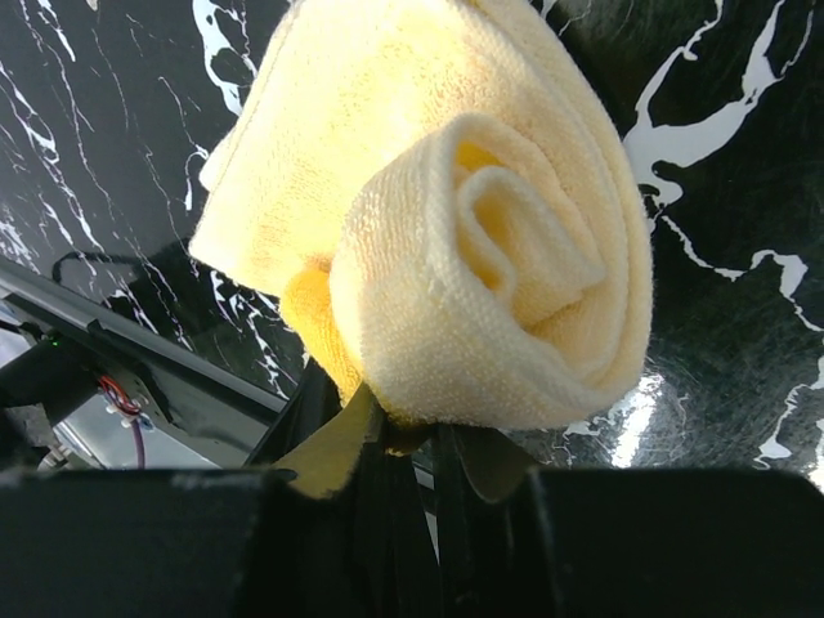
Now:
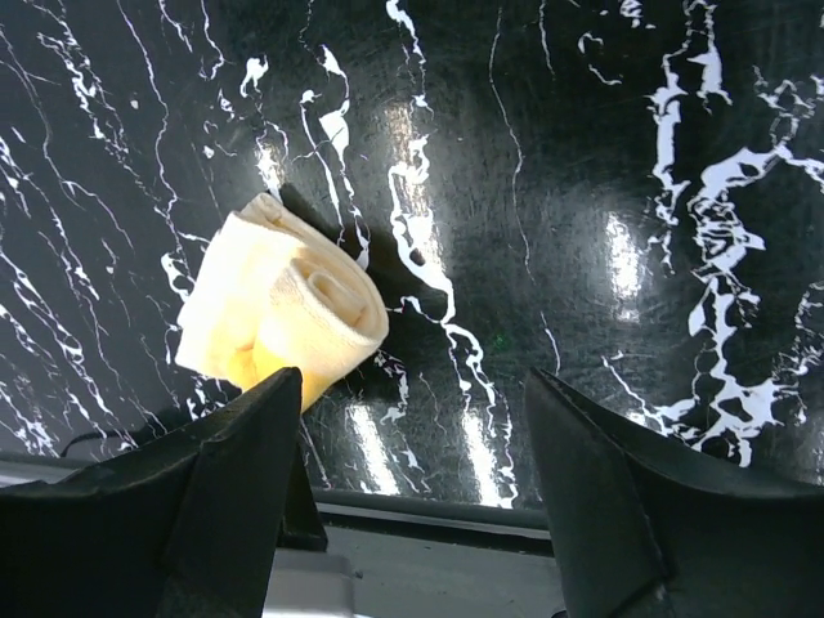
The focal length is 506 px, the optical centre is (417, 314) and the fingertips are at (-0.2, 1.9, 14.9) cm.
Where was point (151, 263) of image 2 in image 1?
[172, 6]
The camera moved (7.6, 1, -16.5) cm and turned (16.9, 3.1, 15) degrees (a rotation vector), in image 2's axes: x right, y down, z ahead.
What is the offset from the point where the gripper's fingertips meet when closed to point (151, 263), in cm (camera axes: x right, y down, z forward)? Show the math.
Match in image 1: (172, 6)
Lens distortion: small
Corrected for the turn = (172, 6) rotated by (-16.9, -3.1, -15) degrees = (117, 245)
Shift in x = 117 - 151 = -34 px
Pixels from centre = 117 - 417 = -300 px
Depth = (focal length · move right - pixels from centre · move ahead) / shift = (506 · 7.6 - (-300) · (-16.5)) / (-34) = (3845.6 - 4950) / (-34) = -1104.4 / (-34) = 32.5 cm
Right of the camera ≈ -17.3 cm
Down from the camera ≈ -3.3 cm
From the fingertips = (right, down, depth) - fingertips = (-17.3, -3.3, 32.5) - (-0.2, 1.9, 14.9) = (-17.1, -5.2, 17.6) cm
Would closing now pinch that exact spot? no
